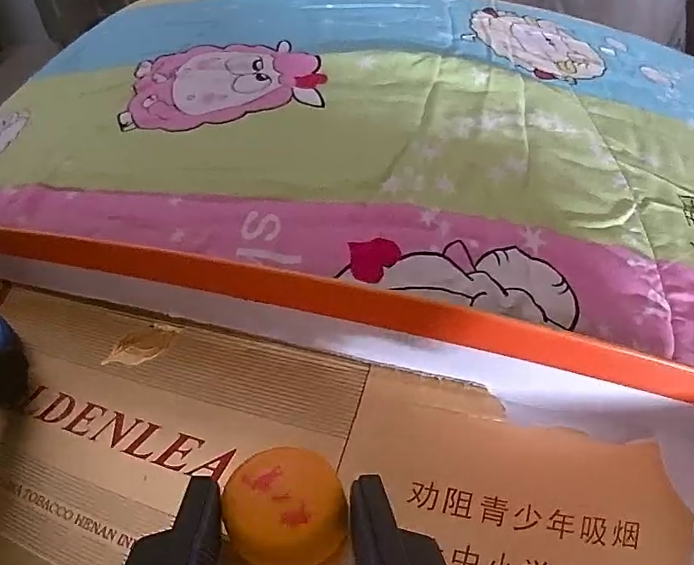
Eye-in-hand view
For the spot at pixel (x=160, y=393) and the orange cap near (x=285, y=519), how much farther from the camera is the first? Use millimeters. A rough figure will do.
=> about 41 mm
Report the depth value at the desk near (x=471, y=131). Use millimeters. A rough figure will do.
=> about 231 mm
Please give distance of the desk near (x=471, y=131) from the orange cap near (x=285, y=519). Use millimeters. A rough figure will do.
=> about 189 mm
Taking depth into account, what's the distance between the spot at pixel (x=457, y=507) and the spot at pixel (x=677, y=340)? Use millimeters. A rough figure will do.
=> about 104 mm
How far does the camera sit from the spot at pixel (x=457, y=507)? Use millimeters. A rough figure will do.
=> about 122 mm
Would you say the spot at pixel (x=637, y=452) or the spot at pixel (x=677, y=340) is farther from the camera?
=> the spot at pixel (x=677, y=340)
depth of the spot at pixel (x=50, y=305)
Use millimeters. A rough figure will do.
=> about 170 mm
What's the distance to the spot at pixel (x=174, y=454) from the camera position? Use millimeters. A rough figure will do.
=> about 133 mm
